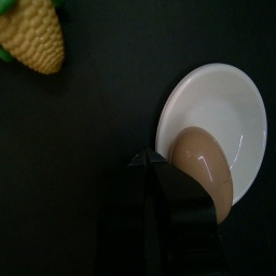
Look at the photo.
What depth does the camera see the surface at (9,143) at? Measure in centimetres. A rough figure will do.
12cm

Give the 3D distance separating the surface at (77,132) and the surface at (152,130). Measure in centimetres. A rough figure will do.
6cm

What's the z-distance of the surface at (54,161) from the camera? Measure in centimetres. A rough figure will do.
13cm

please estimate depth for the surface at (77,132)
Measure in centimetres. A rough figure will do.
13cm

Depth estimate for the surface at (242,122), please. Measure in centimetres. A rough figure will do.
14cm

